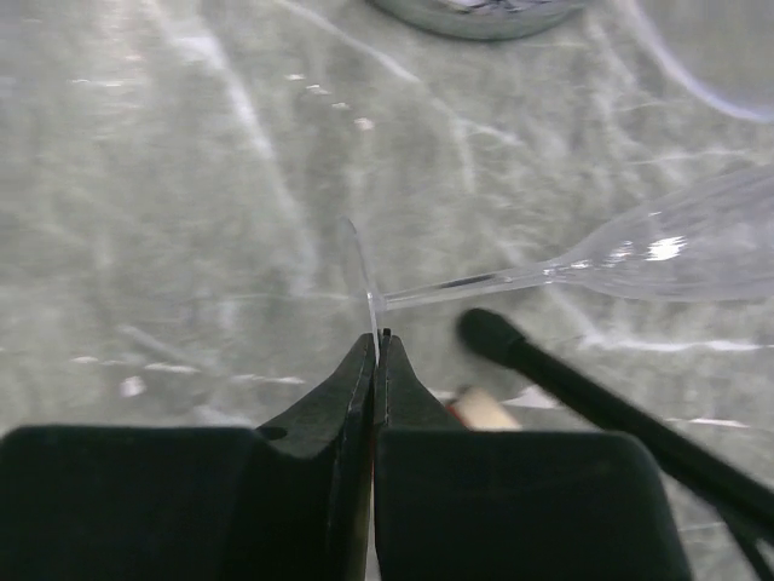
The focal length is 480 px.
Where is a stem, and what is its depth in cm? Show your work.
Location: (541, 272)
Endpoints: (383, 305), (555, 270)
Size in pixels = √((555 − 383)² + (305 − 270)²) = 176 px
Physical size ≈ 7.6 cm
Depth = focal length × physical size ÷ size in pixels = 480 × 7.6 ÷ 176 = 20.7 cm
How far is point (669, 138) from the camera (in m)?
0.205
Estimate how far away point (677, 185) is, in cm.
21.0
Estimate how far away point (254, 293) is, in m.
0.176
